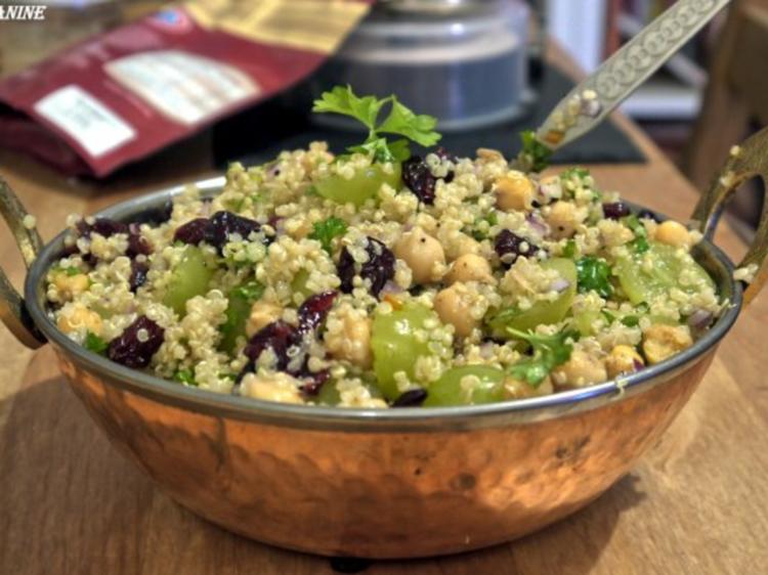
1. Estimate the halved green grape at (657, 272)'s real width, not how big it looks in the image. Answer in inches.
0.5 inches
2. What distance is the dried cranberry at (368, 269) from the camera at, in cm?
35.7 centimeters
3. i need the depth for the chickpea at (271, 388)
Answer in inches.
12.7 inches
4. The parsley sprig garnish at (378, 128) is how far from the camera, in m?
0.396 meters
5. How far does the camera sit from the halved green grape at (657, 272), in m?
0.383 meters
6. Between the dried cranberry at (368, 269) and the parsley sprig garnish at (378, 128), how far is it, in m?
0.054 meters
